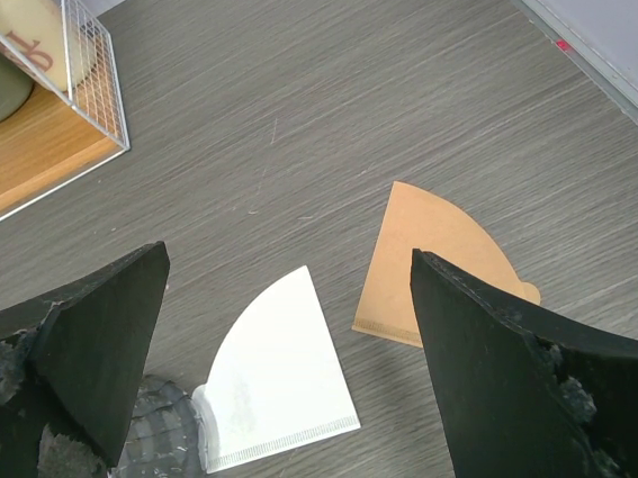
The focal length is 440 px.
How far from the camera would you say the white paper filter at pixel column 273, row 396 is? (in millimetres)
306 millimetres

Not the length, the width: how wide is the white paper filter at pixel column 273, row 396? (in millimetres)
109 millimetres

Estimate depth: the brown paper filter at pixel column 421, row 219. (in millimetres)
326 millimetres

